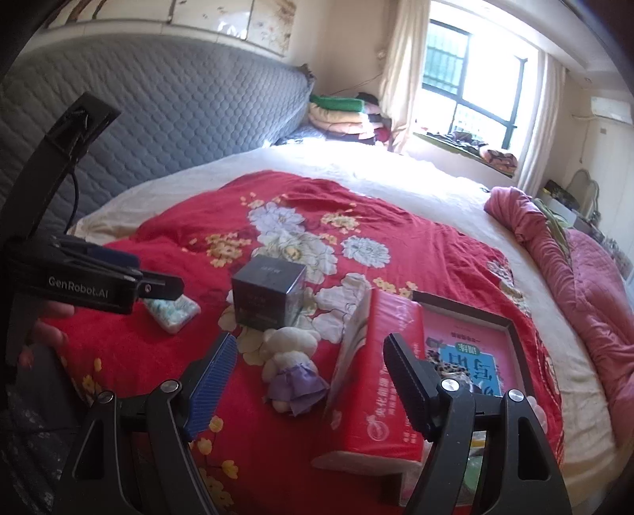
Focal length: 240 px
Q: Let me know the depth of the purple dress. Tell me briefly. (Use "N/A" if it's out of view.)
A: In camera coordinates, the purple dress has a depth of 9.0 in.
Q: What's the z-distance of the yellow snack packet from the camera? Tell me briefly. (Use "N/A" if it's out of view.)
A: N/A
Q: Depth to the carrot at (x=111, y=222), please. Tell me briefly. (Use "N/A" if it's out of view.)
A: N/A
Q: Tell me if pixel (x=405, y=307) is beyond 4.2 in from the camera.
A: yes
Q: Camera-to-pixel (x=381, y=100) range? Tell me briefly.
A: The camera is separated from pixel (x=381, y=100) by 82.4 in.
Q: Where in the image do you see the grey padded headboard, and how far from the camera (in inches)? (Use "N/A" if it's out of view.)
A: (x=178, y=118), 25.5 in
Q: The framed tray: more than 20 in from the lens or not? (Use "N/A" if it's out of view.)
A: no
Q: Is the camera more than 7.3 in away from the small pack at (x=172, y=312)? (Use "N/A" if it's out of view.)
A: yes
